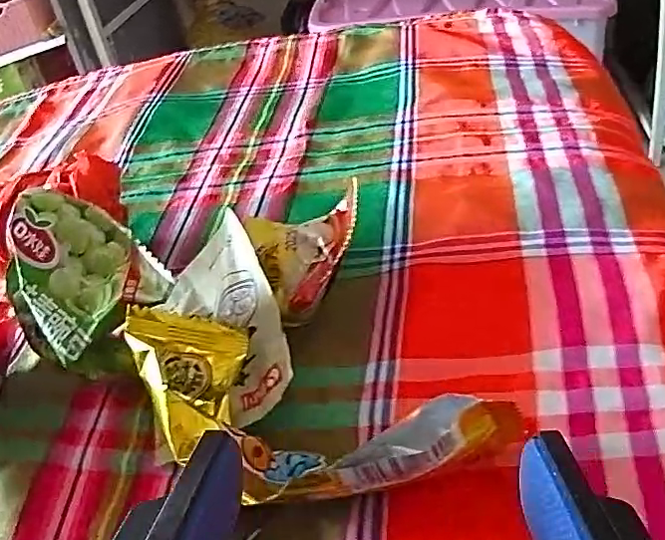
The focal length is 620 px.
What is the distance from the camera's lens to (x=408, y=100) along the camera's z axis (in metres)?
0.315

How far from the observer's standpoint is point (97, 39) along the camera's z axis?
3.286 feet

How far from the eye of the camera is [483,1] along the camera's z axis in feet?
3.103

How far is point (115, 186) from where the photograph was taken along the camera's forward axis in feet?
0.768

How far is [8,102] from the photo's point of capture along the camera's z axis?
1.525ft

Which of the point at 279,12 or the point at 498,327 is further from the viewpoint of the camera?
the point at 279,12

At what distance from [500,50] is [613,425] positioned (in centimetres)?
25.7

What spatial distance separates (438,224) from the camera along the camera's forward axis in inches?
9.09

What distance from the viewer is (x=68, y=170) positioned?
0.229 meters

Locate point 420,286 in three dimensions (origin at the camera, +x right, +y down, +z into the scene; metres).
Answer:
(0.030, 0.006, 0.209)

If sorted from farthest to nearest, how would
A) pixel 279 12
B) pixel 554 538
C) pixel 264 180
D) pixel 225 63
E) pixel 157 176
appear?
pixel 279 12 > pixel 225 63 > pixel 157 176 > pixel 264 180 > pixel 554 538

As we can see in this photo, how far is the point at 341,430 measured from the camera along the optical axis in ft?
0.566

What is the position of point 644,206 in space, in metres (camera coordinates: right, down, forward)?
(0.123, -0.026, 0.220)

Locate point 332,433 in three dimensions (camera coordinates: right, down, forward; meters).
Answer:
(0.000, 0.047, 0.172)

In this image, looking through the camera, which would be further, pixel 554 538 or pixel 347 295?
pixel 347 295

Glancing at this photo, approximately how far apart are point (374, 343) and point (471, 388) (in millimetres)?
36

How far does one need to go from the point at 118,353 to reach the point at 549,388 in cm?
12.8

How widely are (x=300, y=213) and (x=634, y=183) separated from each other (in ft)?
0.462

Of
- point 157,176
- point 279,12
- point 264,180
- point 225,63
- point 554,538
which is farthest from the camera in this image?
point 279,12

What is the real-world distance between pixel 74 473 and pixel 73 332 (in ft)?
0.163

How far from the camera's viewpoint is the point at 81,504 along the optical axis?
0.173 metres

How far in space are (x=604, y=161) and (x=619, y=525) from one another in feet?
0.648

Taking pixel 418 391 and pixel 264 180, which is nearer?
pixel 418 391
